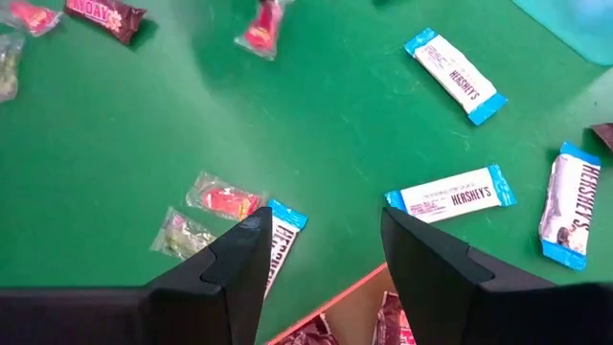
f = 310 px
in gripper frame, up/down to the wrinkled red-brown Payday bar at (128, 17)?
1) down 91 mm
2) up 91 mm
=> 2)
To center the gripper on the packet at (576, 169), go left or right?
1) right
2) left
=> 1)
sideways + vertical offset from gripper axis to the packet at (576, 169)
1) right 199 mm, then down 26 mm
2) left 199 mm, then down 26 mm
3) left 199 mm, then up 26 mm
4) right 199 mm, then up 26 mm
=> 1)
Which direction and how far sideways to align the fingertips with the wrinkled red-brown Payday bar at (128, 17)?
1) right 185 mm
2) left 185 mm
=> 2)
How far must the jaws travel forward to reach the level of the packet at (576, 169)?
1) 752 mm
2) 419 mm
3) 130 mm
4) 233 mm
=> 3)
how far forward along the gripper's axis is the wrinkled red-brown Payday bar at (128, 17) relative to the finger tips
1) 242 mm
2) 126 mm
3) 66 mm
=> 1)
